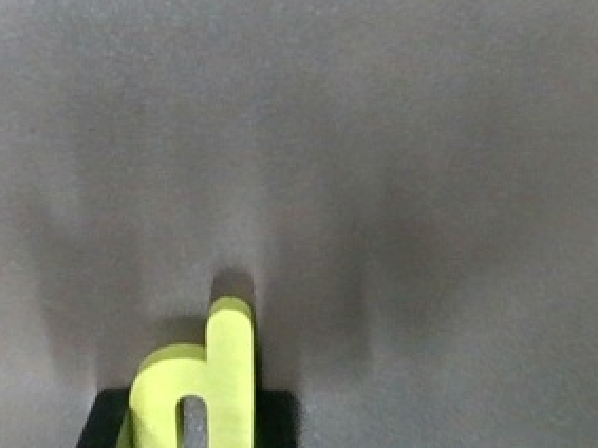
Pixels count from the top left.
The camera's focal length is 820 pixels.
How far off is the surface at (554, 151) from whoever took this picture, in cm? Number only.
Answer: 15.1
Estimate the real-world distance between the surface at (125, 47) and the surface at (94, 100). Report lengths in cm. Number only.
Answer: 1.1
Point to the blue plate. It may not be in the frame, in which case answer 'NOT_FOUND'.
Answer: NOT_FOUND
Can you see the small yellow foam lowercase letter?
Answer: yep
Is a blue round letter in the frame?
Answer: nope
